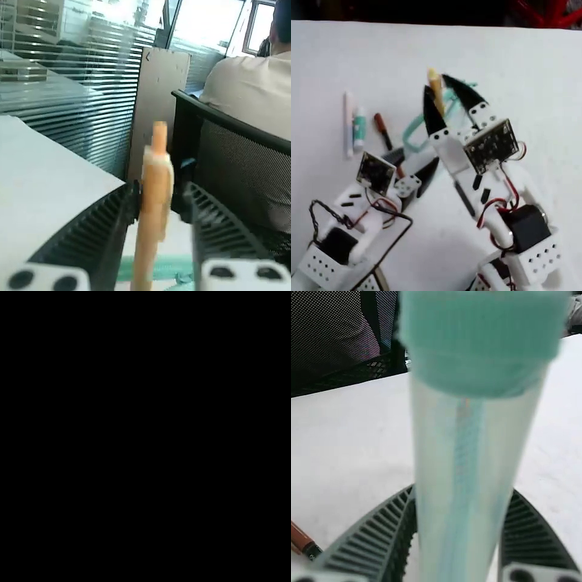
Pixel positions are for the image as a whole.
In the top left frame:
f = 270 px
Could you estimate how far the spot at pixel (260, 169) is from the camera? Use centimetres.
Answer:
approx. 62.9 centimetres
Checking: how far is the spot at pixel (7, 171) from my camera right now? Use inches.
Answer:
approx. 20.8 inches
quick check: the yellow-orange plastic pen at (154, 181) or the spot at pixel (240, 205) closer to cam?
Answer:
the yellow-orange plastic pen at (154, 181)
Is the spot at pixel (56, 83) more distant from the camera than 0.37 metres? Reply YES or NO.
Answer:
YES
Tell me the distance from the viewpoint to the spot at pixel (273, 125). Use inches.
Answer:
approx. 24.7 inches
